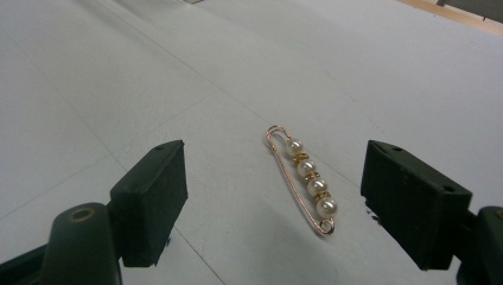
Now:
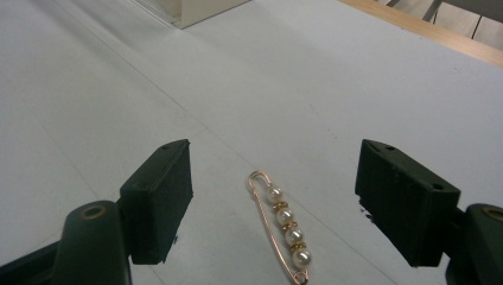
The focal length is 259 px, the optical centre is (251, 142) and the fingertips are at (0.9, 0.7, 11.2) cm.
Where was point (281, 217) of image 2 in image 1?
[302, 168]
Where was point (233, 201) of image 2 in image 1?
[250, 155]
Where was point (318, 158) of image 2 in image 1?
[337, 118]
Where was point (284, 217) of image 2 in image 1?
[305, 169]
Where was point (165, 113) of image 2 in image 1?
[177, 75]
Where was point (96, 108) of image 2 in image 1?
[107, 70]
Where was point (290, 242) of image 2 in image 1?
[313, 193]
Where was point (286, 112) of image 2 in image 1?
[302, 76]
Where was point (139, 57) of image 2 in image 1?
[149, 26]
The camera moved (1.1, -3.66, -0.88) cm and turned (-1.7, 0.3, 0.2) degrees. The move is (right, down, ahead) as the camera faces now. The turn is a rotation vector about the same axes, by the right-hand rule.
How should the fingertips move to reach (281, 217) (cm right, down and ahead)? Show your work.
In image 1: (302, 168)
Lens distortion: small
With the camera's turn undone = (302, 168) rotated by (1.7, -0.3, -0.2) degrees = (301, 160)
Parallax in y = 160 - 217 = -57 px
Pixels from centre = 160 - 142 = 18 px
Depth = (focal length * move down - pixels from centre * move ahead) / parallax = (259 * (-3.66) - 18 * (-0.88)) / (-57) = (-947.94 - (-15.84)) / (-57) = -932.1 / (-57) = 16.4 cm
Right of the camera = (x - centre x) * depth / focal length = (281 - 251) * 16.4 / 259 = 1.9 cm
Down from the camera = (y - centre y) * depth / focal length = (217 - 142) * 16.4 / 259 = 4.7 cm
From the fingertips = (right, down, depth) - fingertips = (1.9, 4.7, 16.4) - (0.9, 0.7, 11.2) = (1.0, 4.0, 5.2) cm
Is that point where the fingertips would close? no
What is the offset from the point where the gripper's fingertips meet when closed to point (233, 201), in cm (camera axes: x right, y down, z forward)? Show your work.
In image 1: (250, 155)
Lens distortion: small
With the camera's turn undone = (250, 155) rotated by (1.7, -0.3, -0.2) degrees = (249, 147)
Parallax in y = 147 - 201 = -54 px
Pixels from centre = 147 - 142 = 5 px
Depth = (focal length * move down - pixels from centre * move ahead) / parallax = (259 * (-3.66) - 5 * (-0.88)) / (-54) = (-947.94 - (-4.4)) / (-54) = -943.54 / (-54) = 17.5 cm
Right of the camera = (x - centre x) * depth / focal length = (233 - 251) * 17.5 / 259 = -1.2 cm
Down from the camera = (y - centre y) * depth / focal length = (201 - 142) * 17.5 / 259 = 4.0 cm
From the fingertips = (right, down, depth) - fingertips = (-1.2, 4.0, 17.5) - (0.9, 0.7, 11.2) = (-2.1, 3.3, 6.3) cm
Is that point where the fingertips would close? no
